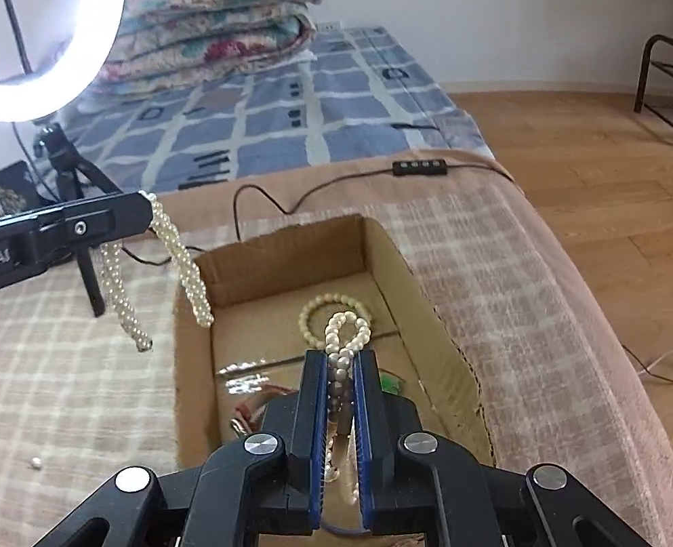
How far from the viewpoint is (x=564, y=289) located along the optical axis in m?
0.33

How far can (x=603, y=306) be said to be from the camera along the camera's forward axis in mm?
708

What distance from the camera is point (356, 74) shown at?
894 millimetres

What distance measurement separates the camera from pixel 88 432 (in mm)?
289

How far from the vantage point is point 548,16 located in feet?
4.22

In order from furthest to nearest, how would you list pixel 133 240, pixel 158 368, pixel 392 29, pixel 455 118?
pixel 392 29 → pixel 455 118 → pixel 133 240 → pixel 158 368

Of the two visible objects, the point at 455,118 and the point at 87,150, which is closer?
the point at 455,118

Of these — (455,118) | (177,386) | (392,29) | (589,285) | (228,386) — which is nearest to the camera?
(177,386)

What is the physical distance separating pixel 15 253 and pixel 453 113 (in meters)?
0.69

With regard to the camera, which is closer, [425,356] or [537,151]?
[425,356]

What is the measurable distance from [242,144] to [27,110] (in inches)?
16.06

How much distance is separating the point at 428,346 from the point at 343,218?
0.443ft

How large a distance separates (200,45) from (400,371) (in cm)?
99.1

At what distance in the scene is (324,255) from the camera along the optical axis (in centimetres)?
37.2

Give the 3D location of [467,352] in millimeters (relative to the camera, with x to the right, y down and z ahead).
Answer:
(101, 62, 310)

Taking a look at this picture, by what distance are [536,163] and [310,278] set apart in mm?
1009

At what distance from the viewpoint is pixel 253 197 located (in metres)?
0.51

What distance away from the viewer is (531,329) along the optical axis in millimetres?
312

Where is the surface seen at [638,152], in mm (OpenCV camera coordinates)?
(1023, -396, 1100)

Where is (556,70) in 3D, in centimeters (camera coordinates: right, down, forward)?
(94.4, -85.9, 144.9)

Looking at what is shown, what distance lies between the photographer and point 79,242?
135 mm

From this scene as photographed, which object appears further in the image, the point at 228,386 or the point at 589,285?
the point at 589,285

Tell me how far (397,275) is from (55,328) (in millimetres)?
366
